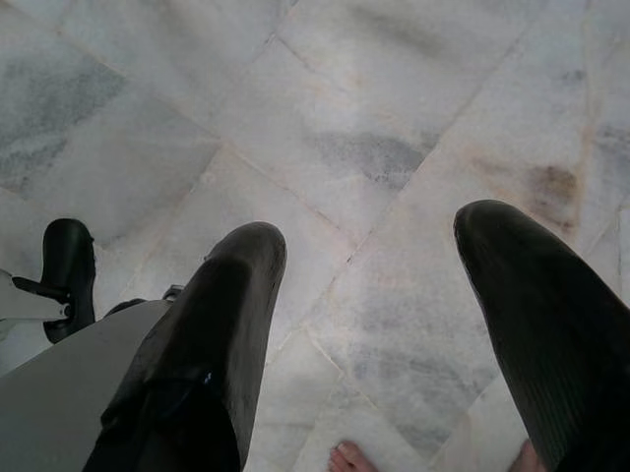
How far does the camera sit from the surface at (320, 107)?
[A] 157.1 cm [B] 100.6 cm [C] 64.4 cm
[C] 64.4 cm
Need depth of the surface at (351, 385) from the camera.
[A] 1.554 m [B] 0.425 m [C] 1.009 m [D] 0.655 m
[D] 0.655 m
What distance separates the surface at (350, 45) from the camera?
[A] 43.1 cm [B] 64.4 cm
[B] 64.4 cm
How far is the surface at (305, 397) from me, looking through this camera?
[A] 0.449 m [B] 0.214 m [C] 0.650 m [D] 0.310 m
[C] 0.650 m
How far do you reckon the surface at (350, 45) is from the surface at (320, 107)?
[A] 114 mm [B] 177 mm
[A] 114 mm
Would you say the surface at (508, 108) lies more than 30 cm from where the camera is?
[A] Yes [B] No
[A] Yes
